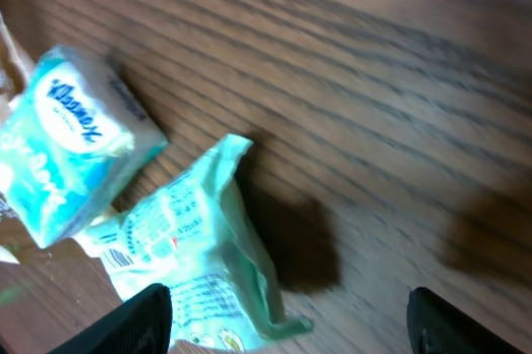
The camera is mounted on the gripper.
Input: Is it wrong to say that the teal packet at (79, 136) sits right of the soft teal-and-white plastic-wrapped packet at (181, 243) from the camera's point of view?
Output: Yes.
Input: If the soft teal-and-white plastic-wrapped packet at (181, 243) drifted to the right in the image, would it gain clearance from the teal packet at (79, 136)?
Output: Yes.
Input: Treating the image as a 2D array with row 0 at the bottom, is the teal packet at (79, 136) in a higher-numbered row than the soft teal-and-white plastic-wrapped packet at (181, 243)?
Output: Yes.
